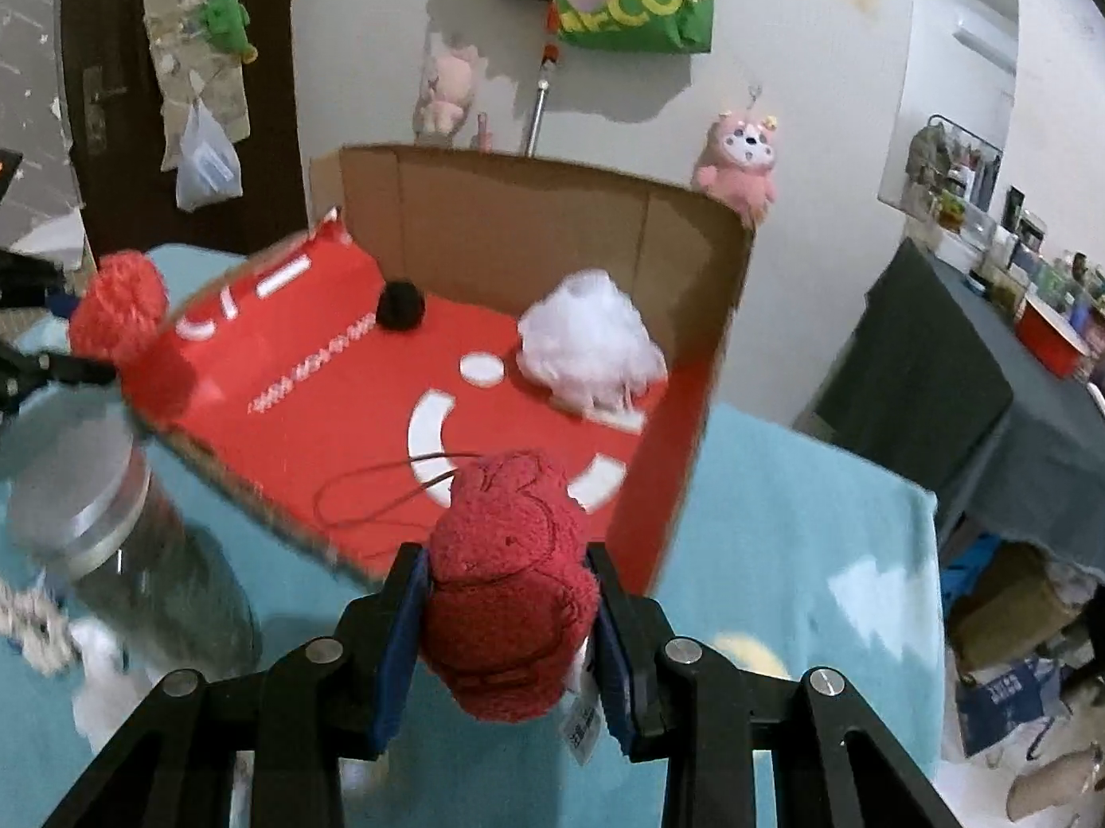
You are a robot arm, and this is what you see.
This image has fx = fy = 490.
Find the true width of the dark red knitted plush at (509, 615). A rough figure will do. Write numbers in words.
thirty-five millimetres

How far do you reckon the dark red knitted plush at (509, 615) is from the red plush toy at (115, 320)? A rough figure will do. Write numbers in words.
two hundred forty-four millimetres

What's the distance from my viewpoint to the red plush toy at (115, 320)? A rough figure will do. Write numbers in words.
one hundred ninety-three millimetres

